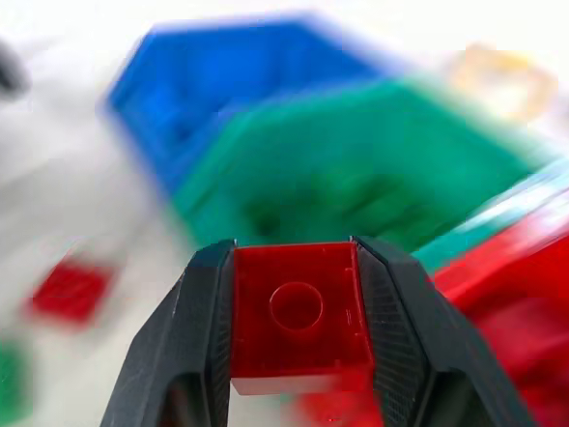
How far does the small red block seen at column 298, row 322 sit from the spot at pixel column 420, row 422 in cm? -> 3.4
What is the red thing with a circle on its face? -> A toy block
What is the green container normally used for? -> Holding or sorting small items
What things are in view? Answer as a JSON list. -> ["black gripper fingers", "red blocks", "green block", "blue bin", "green bin", "red bin", "white table"]
